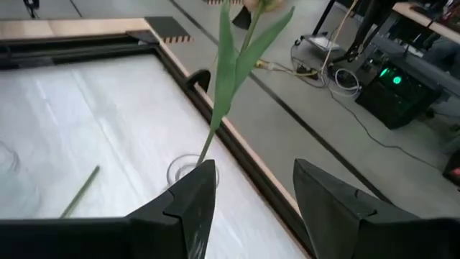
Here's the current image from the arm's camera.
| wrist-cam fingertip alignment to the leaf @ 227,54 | 2 cm left, then 5 cm up |
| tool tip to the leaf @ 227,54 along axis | 11 cm |
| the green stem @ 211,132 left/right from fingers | 3 cm left |
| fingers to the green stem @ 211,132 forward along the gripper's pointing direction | 10 cm |
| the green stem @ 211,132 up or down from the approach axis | down |
